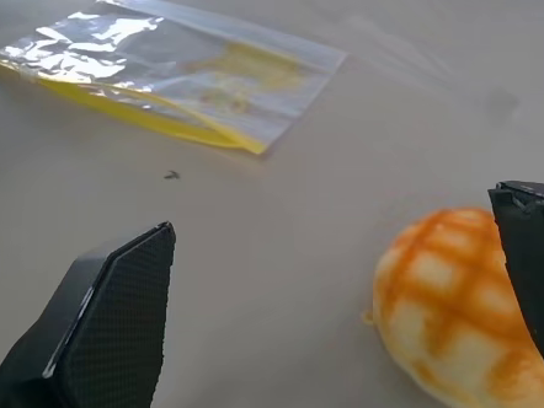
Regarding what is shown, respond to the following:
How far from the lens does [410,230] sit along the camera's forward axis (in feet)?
0.731

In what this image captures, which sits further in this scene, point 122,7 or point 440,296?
point 122,7

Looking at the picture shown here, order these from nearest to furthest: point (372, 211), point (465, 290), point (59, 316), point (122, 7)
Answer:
point (59, 316), point (465, 290), point (372, 211), point (122, 7)

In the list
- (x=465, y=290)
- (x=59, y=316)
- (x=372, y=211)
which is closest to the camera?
(x=59, y=316)

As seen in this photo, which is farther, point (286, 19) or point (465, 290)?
point (286, 19)

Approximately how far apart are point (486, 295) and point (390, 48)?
9.78 inches

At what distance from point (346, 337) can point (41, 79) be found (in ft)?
0.829

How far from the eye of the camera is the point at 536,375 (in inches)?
6.68

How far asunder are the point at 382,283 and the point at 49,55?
11.02 inches

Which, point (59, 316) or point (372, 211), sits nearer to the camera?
point (59, 316)

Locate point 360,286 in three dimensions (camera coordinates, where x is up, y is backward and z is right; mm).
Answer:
(-40, -235, 42)

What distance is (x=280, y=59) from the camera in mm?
358

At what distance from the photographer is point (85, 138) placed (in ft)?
0.951

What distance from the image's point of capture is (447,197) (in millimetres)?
274

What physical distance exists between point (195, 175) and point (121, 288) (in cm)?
20.1

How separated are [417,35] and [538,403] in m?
0.306

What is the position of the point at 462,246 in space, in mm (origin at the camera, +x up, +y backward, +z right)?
(-18, -201, 79)

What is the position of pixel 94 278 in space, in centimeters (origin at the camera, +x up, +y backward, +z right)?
(-1.1, -7.4, -2.7)

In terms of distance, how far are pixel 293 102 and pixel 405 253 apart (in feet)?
0.506

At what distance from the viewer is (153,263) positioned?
0.093 meters

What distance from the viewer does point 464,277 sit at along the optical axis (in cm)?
18.9

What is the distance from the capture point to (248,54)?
36.0 centimetres

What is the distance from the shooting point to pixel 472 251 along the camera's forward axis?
0.198m
